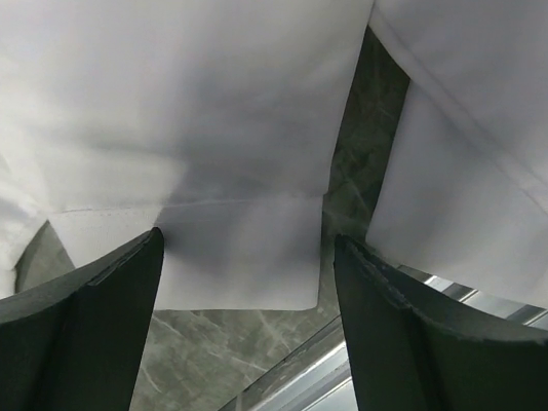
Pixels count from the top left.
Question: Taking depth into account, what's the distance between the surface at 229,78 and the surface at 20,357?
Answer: I get 3.7 in.

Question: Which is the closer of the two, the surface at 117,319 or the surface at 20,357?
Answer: I'd say the surface at 20,357.

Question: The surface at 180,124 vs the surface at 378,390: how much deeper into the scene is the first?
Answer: About 1.5 in further away.

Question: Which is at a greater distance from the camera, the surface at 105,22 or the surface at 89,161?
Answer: The surface at 89,161.

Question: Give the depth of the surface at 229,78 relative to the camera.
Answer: That's 5.0 in.

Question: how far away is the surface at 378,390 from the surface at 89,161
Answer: Approximately 4.6 in.

